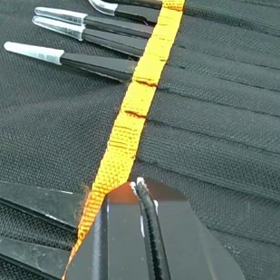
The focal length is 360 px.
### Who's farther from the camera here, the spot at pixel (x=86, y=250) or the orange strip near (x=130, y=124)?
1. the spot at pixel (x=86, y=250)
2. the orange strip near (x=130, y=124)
2. the orange strip near (x=130, y=124)

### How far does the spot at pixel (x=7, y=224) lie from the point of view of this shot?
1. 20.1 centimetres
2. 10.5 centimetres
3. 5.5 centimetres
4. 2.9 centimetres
2. 10.5 centimetres

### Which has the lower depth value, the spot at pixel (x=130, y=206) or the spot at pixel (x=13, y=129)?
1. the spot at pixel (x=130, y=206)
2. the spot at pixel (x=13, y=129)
1. the spot at pixel (x=130, y=206)

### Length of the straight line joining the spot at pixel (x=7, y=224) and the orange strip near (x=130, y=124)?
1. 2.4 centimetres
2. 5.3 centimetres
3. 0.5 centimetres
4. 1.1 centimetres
2. 5.3 centimetres

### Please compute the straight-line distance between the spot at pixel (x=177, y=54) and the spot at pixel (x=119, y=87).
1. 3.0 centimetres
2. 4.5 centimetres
1. 3.0 centimetres

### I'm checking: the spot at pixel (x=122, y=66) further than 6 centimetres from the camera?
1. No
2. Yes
2. Yes

